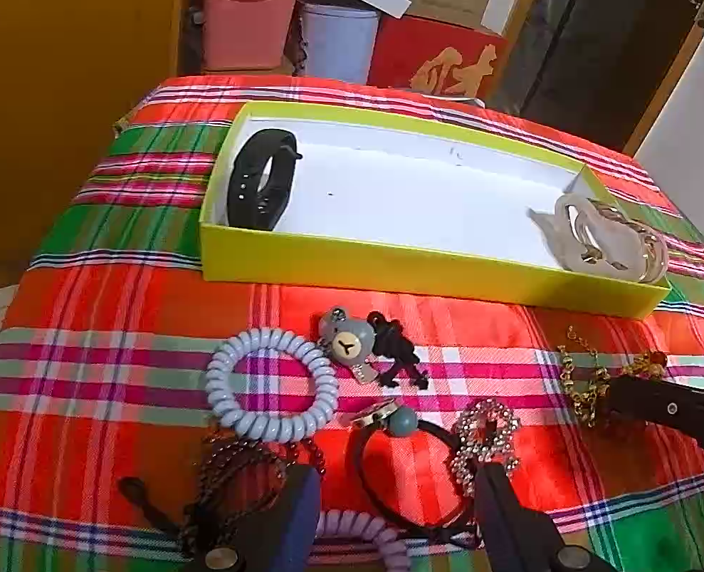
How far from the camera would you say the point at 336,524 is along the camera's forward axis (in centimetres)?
13.3

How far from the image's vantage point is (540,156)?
1.076 feet

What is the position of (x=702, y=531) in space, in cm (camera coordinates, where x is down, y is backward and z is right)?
(12.1, -14.5, 18.1)

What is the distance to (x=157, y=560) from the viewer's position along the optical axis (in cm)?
11.6

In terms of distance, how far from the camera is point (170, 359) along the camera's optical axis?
17.2 centimetres

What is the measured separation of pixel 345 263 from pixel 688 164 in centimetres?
203.4

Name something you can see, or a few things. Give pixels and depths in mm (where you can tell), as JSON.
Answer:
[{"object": "bear charm", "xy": [349, 342], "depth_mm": 174}, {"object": "blue coil tie", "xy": [270, 385]}, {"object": "teal bead", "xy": [406, 424], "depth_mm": 160}, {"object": "yellow box", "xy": [406, 271], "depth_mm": 209}, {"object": "pink bin", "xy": [245, 25], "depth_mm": 781}, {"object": "wooden wardrobe", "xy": [14, 39]}]

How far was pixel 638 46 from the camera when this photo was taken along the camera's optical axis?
58.64 inches

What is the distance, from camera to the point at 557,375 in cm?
20.2

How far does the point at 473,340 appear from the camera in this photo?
0.681ft

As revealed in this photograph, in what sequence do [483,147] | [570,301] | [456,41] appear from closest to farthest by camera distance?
[570,301]
[483,147]
[456,41]

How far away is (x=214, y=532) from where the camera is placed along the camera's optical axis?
0.401 feet

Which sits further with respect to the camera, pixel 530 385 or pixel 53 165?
pixel 53 165

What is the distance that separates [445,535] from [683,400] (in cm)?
11.5

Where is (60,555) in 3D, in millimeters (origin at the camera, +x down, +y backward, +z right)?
(87, -108, -108)

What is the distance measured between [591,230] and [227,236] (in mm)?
219

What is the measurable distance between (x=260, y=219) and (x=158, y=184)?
8.7cm

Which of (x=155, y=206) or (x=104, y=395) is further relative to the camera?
(x=155, y=206)
